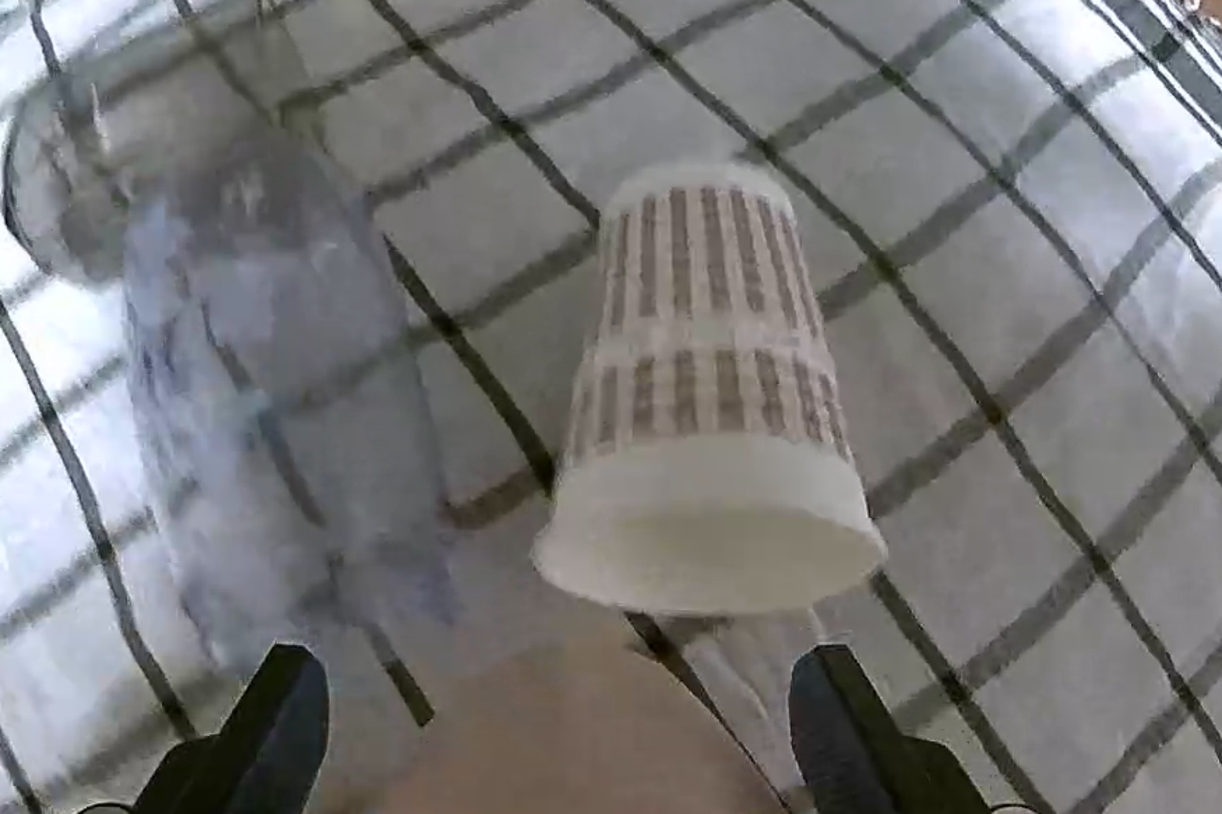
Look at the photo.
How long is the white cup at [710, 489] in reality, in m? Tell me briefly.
Along its longest axis, the white cup at [710, 489] measures 0.105 m.
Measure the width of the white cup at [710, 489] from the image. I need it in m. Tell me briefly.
The estimated width of the white cup at [710, 489] is 0.057 m.
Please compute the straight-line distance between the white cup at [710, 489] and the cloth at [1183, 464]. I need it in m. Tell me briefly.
The straight-line distance between the white cup at [710, 489] and the cloth at [1183, 464] is 0.176 m.
